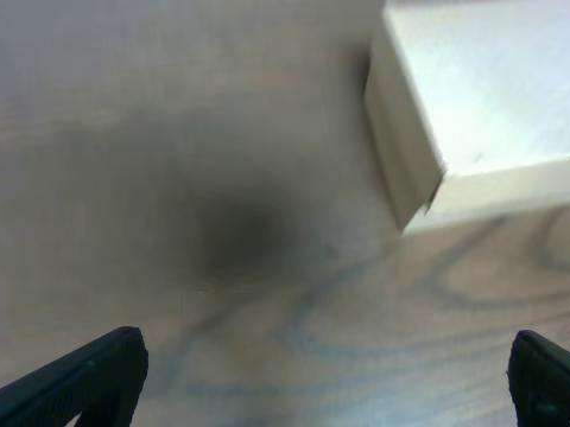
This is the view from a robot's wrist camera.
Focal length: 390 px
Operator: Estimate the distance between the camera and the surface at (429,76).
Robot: 9.1 inches
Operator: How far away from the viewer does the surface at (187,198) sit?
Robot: 12.7 inches
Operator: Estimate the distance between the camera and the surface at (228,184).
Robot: 12.8 inches
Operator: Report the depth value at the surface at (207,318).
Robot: 11.2 inches
